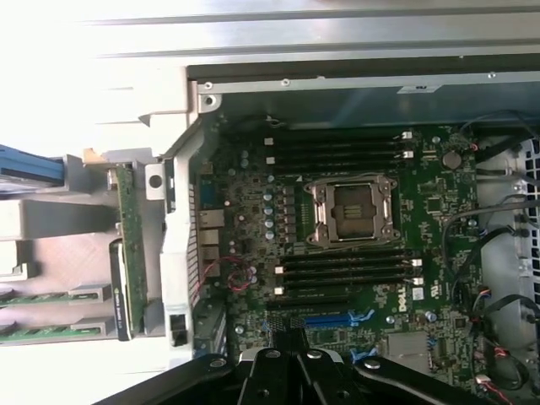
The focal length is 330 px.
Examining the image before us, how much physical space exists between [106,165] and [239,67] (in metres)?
0.142

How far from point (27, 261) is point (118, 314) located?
0.497ft

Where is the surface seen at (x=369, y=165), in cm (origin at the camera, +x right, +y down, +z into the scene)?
(10.9, -4.4, 36.2)

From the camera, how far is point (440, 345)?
1.189 feet

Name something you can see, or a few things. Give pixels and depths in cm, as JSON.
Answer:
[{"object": "processor socket", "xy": [350, 211], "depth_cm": 36.0}, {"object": "motherboard", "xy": [253, 211], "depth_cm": 35.9}]

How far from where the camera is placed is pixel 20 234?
0.231 m

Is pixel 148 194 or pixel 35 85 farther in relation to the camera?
pixel 35 85

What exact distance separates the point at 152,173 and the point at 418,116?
0.872ft

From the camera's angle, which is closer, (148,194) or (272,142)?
(148,194)

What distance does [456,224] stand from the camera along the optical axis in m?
0.362

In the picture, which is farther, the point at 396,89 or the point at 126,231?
the point at 126,231

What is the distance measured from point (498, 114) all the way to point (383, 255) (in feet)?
0.604

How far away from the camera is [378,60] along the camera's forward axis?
0.708ft

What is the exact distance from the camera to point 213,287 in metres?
0.350

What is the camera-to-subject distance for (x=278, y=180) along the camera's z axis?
361mm

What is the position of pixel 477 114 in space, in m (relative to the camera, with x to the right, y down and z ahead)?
(0.214, -0.095, 0.338)

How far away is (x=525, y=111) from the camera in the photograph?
0.335 metres

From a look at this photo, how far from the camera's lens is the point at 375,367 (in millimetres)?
99
